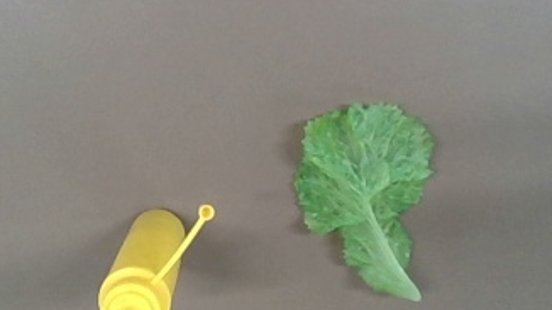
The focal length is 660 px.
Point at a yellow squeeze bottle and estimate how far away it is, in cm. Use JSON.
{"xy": [141, 282], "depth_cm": 42.3}
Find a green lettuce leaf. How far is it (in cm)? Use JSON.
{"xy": [366, 163], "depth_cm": 54.1}
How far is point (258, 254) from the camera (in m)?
0.570
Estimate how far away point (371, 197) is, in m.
0.542
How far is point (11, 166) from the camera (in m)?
0.557
